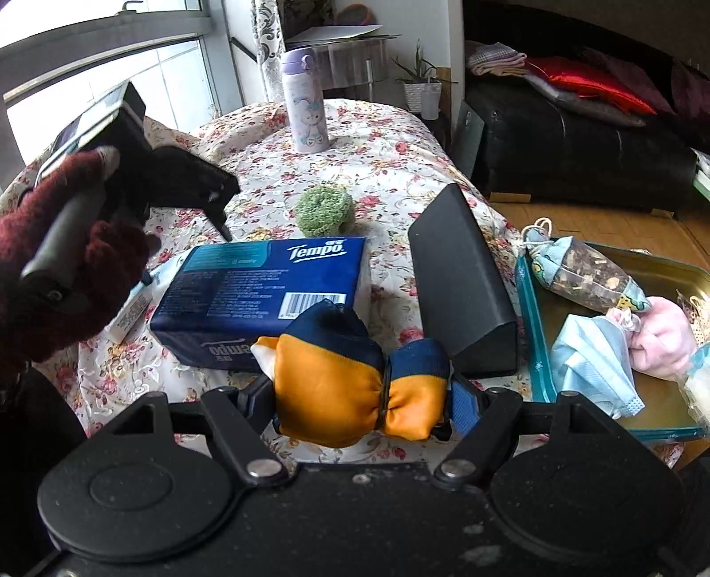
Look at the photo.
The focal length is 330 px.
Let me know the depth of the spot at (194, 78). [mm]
1081 millimeters
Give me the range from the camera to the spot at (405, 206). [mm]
366 millimeters
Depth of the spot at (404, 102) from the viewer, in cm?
104.4 centimeters
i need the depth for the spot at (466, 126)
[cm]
101.6 centimeters
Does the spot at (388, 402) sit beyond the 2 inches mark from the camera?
Yes
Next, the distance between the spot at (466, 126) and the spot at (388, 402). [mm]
1148 millimeters
